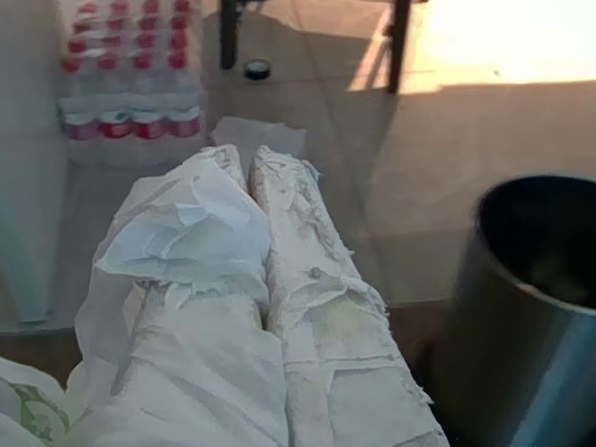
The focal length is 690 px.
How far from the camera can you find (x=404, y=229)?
3.799ft

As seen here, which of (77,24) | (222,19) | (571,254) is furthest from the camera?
(222,19)

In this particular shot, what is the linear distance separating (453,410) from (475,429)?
3.1 centimetres

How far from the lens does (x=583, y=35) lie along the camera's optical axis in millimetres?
1630

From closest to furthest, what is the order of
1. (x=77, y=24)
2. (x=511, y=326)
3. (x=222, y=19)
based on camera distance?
(x=511, y=326), (x=77, y=24), (x=222, y=19)

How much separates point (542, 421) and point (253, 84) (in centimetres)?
90.5

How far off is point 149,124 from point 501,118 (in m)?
0.67

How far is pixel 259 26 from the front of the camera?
1635 millimetres

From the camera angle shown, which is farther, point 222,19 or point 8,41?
point 222,19

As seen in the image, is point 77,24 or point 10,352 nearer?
point 10,352

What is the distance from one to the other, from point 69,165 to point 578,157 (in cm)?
90.5

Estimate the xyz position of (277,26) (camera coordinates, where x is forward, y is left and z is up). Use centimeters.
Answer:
(163.7, 5.4, 46.3)

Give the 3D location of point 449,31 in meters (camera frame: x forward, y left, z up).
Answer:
(1.629, -0.332, 0.433)

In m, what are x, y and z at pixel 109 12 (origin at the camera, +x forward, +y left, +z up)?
(1.246, 0.350, 0.393)

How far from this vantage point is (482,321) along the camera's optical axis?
74.3 centimetres

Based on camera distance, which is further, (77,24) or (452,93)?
(452,93)

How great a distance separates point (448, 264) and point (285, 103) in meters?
0.49

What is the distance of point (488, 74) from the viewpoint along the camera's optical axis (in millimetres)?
1503

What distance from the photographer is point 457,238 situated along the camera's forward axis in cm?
114.5

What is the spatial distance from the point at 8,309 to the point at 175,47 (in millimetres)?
518

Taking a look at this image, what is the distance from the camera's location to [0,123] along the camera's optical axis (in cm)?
81.1

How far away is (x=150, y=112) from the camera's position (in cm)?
117.1

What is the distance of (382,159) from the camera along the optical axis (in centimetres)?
128.7
